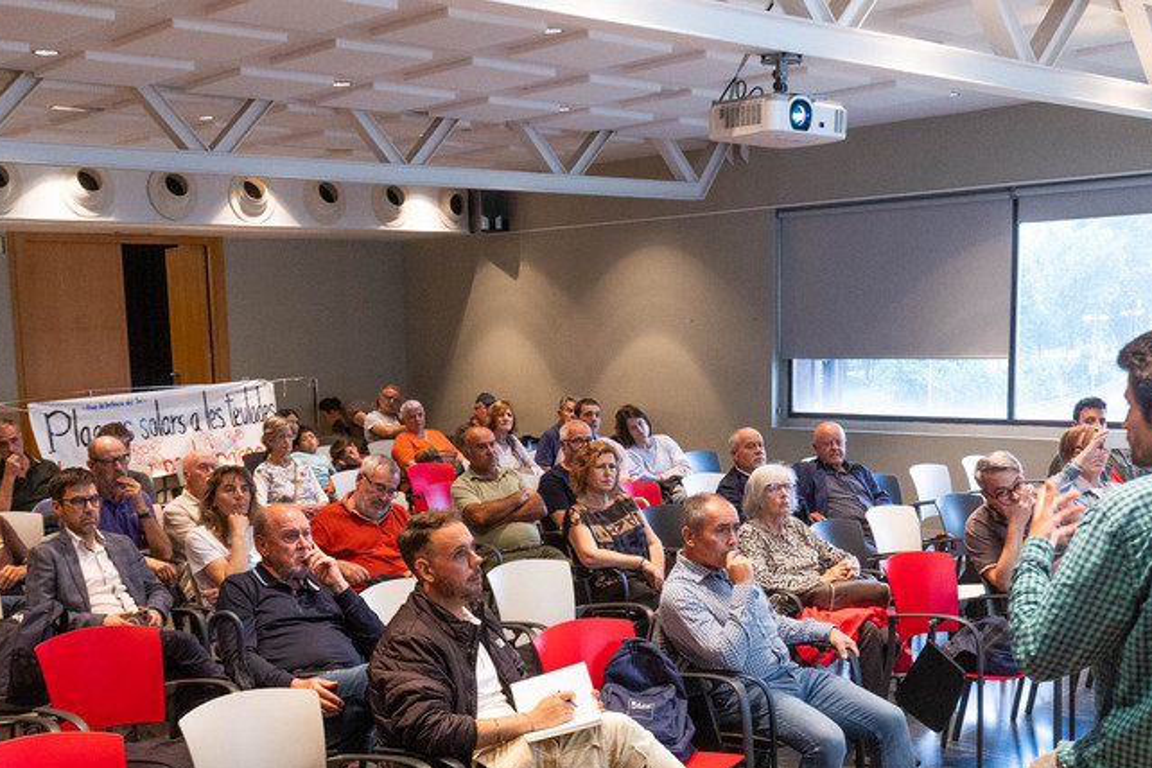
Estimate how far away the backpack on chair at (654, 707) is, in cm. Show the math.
Endpoints: (605, 668), (695, 729)
Physical size ≈ 32.4 cm
Size in the image = √((695 - 605)² + (729 - 668)²) = 109 px
Focal length ≈ 1300 px
Depth = focal length · physical size / size in the image = 1300 · 32.4 / 109 = 386.4 cm
